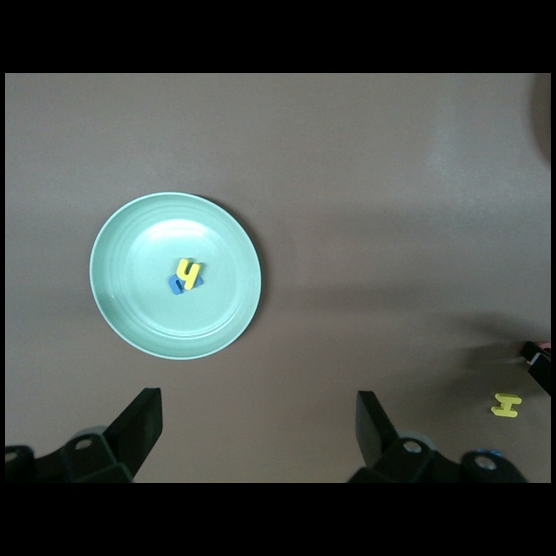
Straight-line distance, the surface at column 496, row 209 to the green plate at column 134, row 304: 18in.
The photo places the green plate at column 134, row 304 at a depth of 16in.
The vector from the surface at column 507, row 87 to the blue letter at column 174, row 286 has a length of 17in.
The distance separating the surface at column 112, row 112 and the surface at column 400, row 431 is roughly 21in.
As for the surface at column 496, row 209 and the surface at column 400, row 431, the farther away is the surface at column 400, row 431.
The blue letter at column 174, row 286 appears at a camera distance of 16in.
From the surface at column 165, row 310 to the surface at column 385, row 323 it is 11in.
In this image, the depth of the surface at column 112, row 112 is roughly 14in.
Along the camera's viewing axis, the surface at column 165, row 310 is 16in out.
